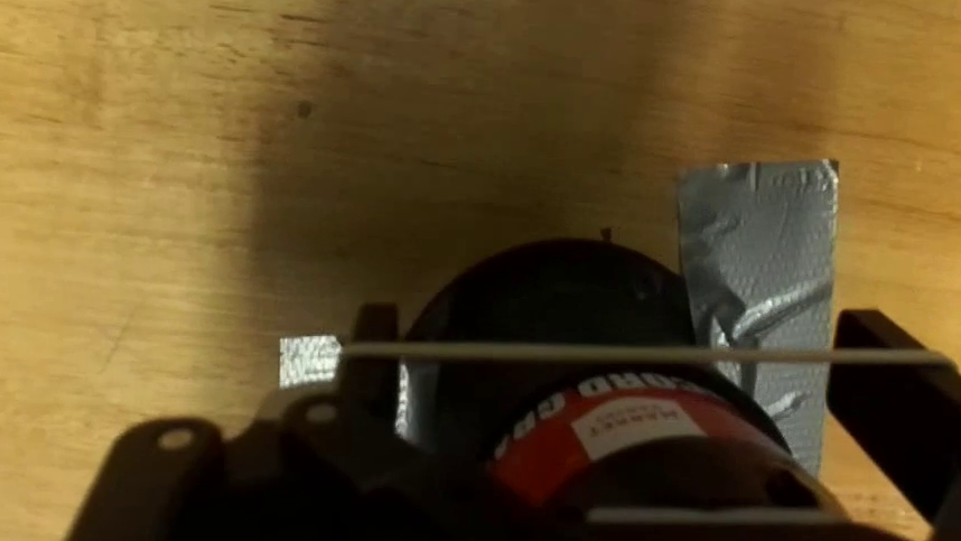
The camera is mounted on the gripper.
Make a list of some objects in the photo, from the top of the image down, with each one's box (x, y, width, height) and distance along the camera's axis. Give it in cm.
silver duct tape strip: [679, 160, 159, 314]; 24.2 cm
silver duct tape strip: [279, 335, 131, 103]; 23.4 cm

